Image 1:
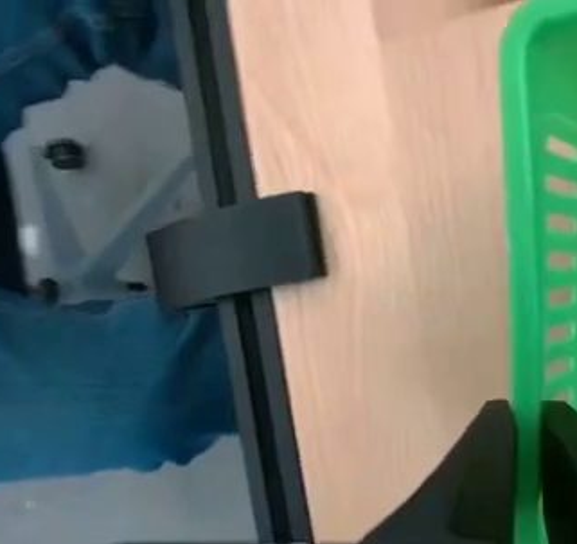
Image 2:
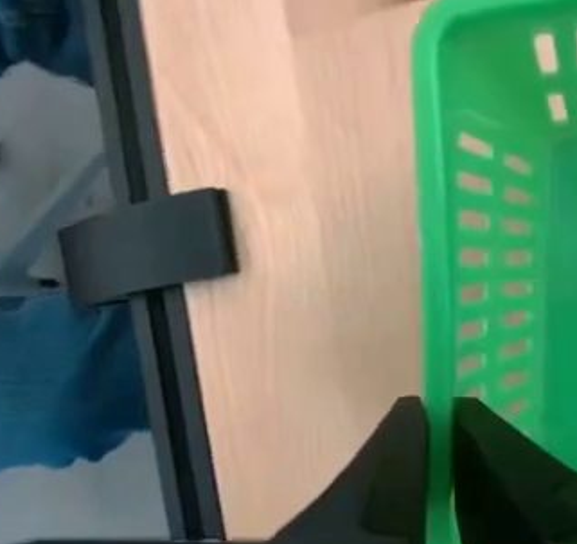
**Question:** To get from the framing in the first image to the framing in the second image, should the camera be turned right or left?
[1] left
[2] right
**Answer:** [2]

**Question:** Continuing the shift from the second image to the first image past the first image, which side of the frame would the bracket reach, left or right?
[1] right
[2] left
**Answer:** [1]

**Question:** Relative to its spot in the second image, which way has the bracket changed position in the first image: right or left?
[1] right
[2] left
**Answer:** [1]

